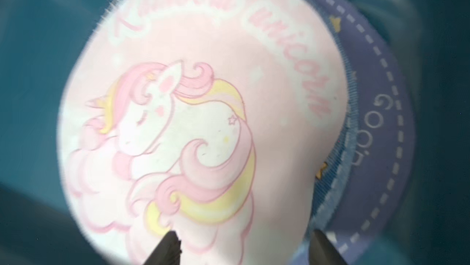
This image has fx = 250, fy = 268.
If the end effector should aim straight at the unicorn coaster at 195,118, what in-plane move is needed? I need it in centimeters.

2.9 left, then 2.1 up

Moving forward 4 cm along where it's aimed, does the hand stay short of the unicorn coaster at 195,118? Write 1 for yes and 0 for no.

1

